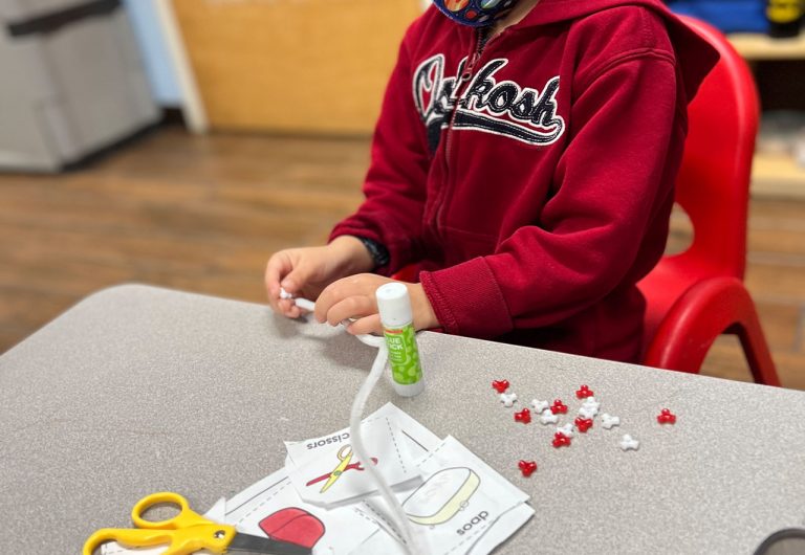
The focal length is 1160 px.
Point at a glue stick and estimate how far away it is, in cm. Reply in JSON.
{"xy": [400, 338], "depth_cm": 70.9}
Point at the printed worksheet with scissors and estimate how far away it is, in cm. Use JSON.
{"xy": [343, 469], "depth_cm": 67.9}
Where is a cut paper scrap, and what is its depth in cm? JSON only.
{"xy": [454, 506], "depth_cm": 64.8}
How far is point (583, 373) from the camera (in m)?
0.72
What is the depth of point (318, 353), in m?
0.78
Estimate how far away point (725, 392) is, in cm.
69.1
